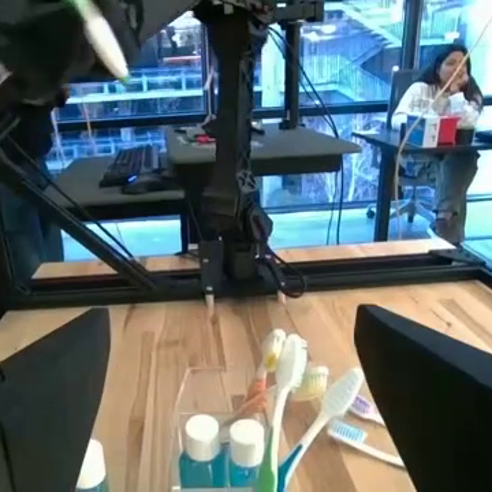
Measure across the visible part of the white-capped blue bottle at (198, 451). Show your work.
Actual size ~ 2.5 cm
Opposite edges: (182, 451), (220, 451)
Size in the image = 220 - 182 = 38 px
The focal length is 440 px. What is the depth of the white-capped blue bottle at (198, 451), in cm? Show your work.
Distance from the camera = focal length * actual size / size in the image = 440 * 2.5 / 38 = 28.9 cm
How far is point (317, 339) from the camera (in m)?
0.550
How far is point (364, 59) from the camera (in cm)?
346.6
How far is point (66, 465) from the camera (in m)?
0.079
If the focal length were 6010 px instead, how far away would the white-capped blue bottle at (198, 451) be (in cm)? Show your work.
Distance from the camera = focal length * actual size / size in the image = 6010 * 2.5 / 38 = 395.4 cm
